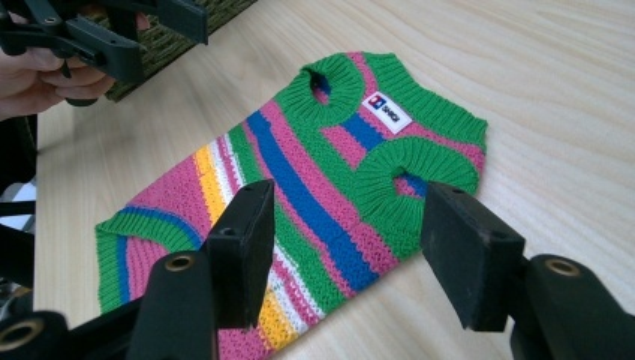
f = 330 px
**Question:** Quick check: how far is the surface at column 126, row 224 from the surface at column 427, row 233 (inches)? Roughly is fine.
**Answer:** Around 9 in, point to point.

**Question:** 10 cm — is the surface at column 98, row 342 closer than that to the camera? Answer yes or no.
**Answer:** yes

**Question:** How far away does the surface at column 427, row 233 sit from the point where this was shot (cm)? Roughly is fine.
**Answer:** About 10 cm.

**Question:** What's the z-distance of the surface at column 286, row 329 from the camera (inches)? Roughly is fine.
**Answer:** Close to 6 in.

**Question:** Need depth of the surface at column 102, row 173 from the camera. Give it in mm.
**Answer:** 305 mm from the camera.

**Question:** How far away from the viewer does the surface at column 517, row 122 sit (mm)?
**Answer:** Around 185 mm.

